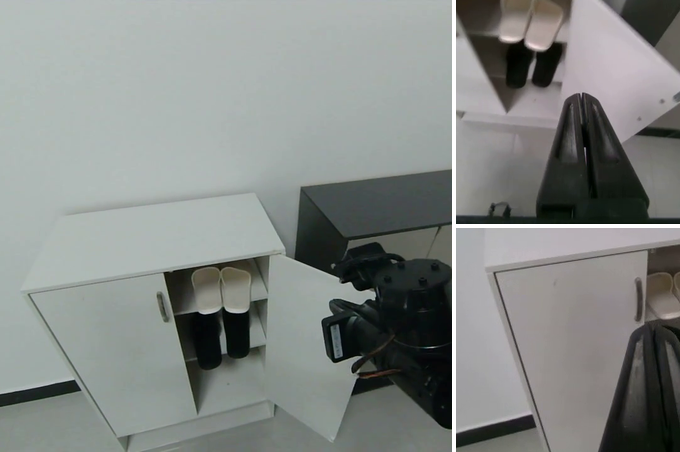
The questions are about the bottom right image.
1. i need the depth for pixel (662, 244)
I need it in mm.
499 millimetres
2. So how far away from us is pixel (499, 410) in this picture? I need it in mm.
1093 millimetres
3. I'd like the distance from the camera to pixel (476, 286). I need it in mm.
803 millimetres
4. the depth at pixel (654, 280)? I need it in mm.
747 millimetres
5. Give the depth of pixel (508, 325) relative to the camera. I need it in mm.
537 millimetres
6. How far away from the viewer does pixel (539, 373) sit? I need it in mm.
622 millimetres
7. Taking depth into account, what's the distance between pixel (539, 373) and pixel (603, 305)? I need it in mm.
182 millimetres
